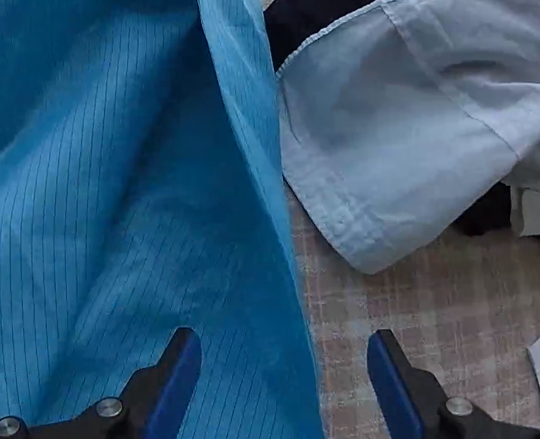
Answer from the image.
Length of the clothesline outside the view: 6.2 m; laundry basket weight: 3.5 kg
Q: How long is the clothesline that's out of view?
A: 6.2 m long
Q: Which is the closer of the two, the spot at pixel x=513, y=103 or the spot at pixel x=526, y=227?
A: The spot at pixel x=513, y=103.
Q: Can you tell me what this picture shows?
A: A gripper with two dark fingers is held over a striped blue cloth and a pale blue-white garment, with some dark fabric nearby, on a brownish checked surface.
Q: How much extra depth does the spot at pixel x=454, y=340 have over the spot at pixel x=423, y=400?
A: 4.8 in.
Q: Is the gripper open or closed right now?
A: The gripper is open.
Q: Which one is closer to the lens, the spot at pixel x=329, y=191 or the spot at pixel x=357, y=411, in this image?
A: The spot at pixel x=357, y=411.
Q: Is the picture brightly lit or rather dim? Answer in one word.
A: Dim
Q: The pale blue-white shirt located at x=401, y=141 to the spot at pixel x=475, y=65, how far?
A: 2.7 in.
